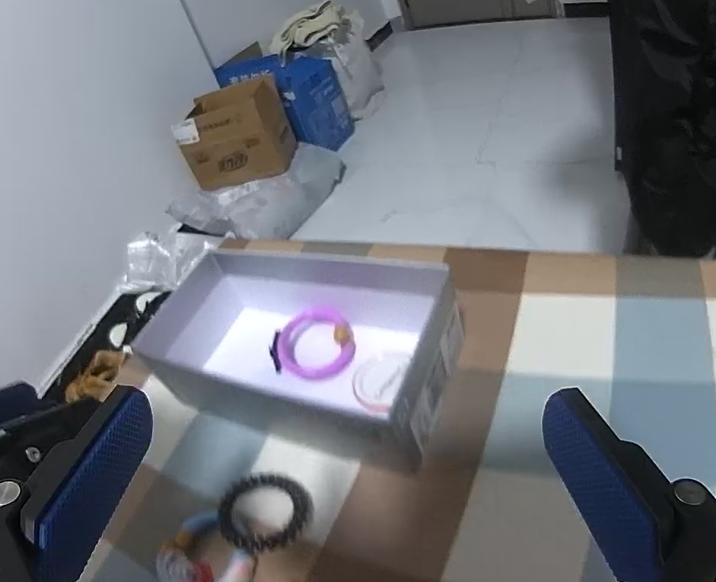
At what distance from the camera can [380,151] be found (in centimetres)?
137.8

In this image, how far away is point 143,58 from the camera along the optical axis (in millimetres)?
1049

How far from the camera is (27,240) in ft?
2.82

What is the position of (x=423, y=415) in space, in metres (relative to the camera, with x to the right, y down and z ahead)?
(0.033, 0.063, 0.230)

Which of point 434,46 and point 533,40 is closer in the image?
point 533,40

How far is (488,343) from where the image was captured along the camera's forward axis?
280 mm

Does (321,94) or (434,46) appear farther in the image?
(434,46)

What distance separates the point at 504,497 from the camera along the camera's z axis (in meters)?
0.21

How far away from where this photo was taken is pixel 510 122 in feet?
4.24

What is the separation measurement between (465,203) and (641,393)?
91.3cm

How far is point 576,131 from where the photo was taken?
1.16 m

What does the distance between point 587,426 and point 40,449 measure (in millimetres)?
157

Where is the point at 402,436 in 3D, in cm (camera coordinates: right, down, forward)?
(2.0, 6.7, 20.7)

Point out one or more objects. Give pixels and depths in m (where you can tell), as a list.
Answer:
- grey open box (418, 415): 0.222 m
- purple bracelet (315, 344)
- round white badge (382, 378): 0.281 m
- blue bracelet (205, 556)
- black spiral hair tie (265, 510)

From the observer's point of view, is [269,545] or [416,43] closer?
[269,545]

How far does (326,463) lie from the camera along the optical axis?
252mm

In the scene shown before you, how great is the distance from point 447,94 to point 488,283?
143.8 centimetres

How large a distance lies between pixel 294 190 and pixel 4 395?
1.03m
